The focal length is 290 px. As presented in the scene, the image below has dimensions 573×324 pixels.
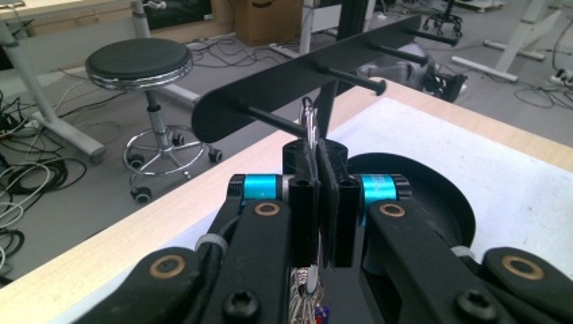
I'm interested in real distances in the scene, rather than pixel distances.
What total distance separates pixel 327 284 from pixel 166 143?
1.045 m

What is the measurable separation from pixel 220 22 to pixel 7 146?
70.06 inches

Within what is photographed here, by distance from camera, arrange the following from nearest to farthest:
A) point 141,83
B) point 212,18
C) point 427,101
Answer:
point 427,101, point 141,83, point 212,18

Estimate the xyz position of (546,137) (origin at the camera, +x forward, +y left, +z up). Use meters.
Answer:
(1.651, -1.475, 0.142)

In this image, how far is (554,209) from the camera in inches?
13.74

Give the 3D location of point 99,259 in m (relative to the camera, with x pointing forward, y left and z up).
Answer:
(0.283, 0.182, -0.095)

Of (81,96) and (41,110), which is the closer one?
(41,110)

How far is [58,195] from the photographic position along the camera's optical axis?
113.2 cm

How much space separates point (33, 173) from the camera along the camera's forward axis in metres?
1.205

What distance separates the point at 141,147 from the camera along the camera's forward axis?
125.0 centimetres

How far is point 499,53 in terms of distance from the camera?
101.31 inches

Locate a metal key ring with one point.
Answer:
(308, 122)

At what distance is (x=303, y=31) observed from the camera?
204.5 centimetres

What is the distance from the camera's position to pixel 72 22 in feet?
4.269

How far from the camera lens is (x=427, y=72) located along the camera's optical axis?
70.77 inches

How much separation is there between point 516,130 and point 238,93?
574 millimetres

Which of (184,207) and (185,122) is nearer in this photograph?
(184,207)

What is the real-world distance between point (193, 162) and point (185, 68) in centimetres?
47.3
